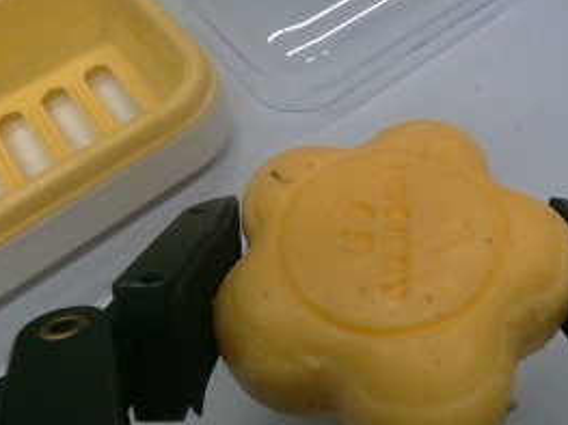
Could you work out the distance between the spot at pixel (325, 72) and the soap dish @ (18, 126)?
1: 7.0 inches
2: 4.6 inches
2: 4.6 inches
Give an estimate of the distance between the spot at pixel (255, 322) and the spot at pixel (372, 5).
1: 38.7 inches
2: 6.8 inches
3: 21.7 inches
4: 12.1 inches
2: 6.8 inches
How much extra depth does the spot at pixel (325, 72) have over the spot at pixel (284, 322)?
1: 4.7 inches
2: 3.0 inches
1: 4.7 inches
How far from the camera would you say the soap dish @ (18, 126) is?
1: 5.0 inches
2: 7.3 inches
2: 7.3 inches
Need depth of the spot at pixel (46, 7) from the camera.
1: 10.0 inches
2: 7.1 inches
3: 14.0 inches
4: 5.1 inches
2: 7.1 inches
